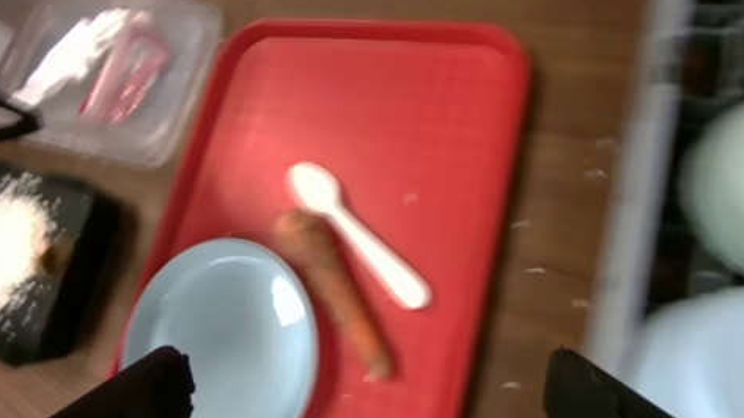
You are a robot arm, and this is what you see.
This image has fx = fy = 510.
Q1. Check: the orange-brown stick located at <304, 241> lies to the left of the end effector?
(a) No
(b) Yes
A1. (b)

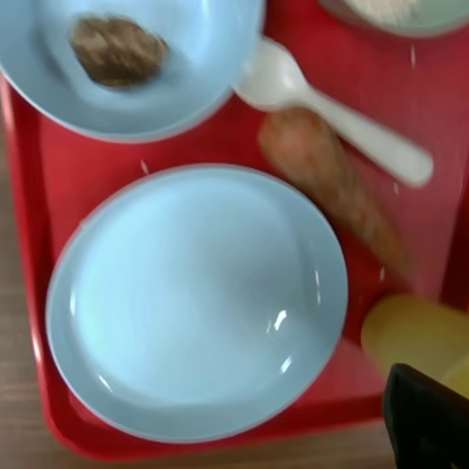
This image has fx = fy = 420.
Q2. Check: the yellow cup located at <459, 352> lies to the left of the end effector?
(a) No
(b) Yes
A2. (a)

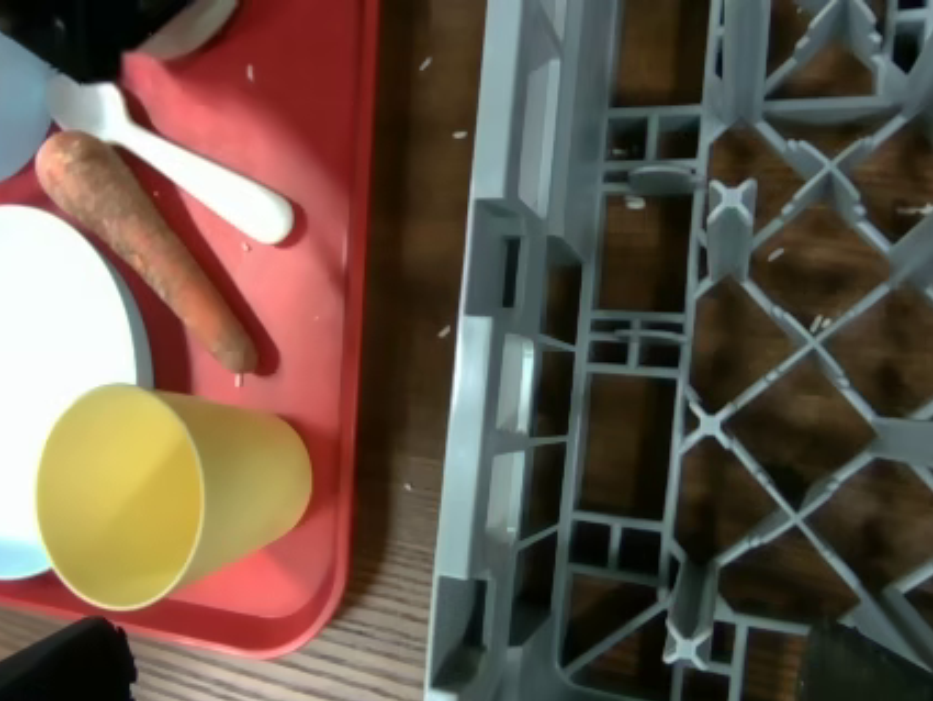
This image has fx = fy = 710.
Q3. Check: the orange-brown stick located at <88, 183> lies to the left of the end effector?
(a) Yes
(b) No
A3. (a)

